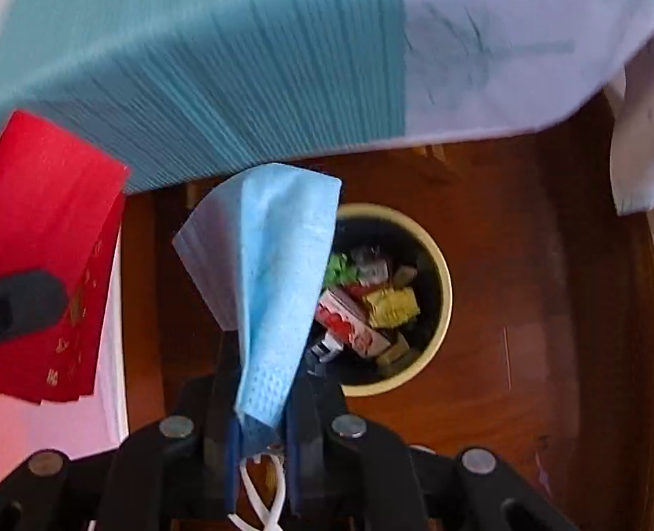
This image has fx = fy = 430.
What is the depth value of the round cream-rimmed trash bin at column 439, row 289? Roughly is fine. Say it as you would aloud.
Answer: Fifty-three centimetres
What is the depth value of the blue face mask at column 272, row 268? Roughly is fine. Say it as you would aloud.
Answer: Eleven centimetres
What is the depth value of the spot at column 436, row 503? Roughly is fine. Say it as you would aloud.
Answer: Seven centimetres
